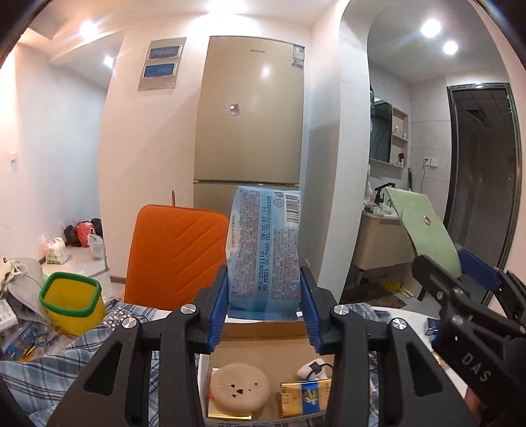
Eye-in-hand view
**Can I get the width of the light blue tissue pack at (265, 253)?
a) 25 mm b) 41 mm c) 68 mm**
b

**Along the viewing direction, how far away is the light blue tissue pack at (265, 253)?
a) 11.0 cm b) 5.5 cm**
a

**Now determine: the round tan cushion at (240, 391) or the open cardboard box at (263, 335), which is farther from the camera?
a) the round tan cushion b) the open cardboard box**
b

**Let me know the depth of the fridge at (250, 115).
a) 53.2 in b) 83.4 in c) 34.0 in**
c

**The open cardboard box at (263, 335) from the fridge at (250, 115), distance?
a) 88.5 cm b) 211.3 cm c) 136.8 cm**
a

